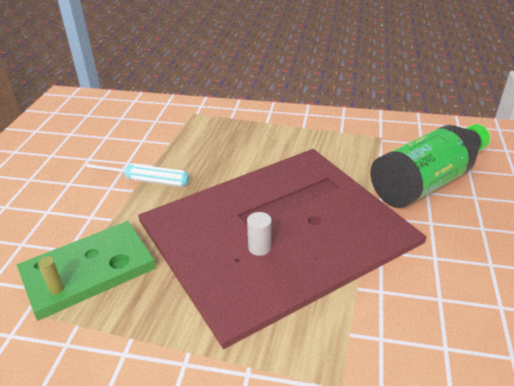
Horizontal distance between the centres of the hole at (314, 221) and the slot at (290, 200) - 3.8 centimeters
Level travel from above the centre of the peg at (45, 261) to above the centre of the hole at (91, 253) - 4.5 centimeters
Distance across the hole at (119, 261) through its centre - 1.8 centimeters
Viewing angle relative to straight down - 51°
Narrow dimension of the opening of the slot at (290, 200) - 2.2 centimeters
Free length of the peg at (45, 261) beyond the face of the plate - 3.3 centimeters
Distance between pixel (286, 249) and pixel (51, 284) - 20.3 centimeters
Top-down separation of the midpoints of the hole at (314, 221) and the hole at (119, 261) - 18.7 centimeters
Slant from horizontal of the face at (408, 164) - 24°
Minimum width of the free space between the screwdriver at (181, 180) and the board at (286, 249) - 2.2 centimeters
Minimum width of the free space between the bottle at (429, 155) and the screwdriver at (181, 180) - 19.4 centimeters
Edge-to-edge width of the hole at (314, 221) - 1.3 centimeters
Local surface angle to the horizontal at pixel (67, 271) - 0°
